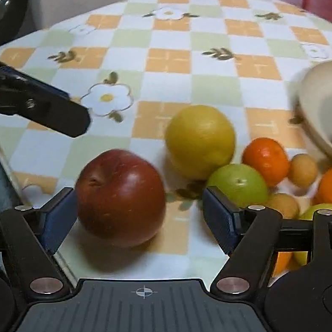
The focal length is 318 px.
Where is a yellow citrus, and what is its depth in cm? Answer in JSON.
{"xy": [200, 140], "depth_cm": 22.2}
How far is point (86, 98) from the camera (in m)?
0.342
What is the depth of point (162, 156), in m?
0.274
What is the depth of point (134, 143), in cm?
28.7
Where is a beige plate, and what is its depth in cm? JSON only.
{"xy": [325, 85], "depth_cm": 31.9}
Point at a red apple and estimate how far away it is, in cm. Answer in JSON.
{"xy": [121, 197], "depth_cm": 16.9}
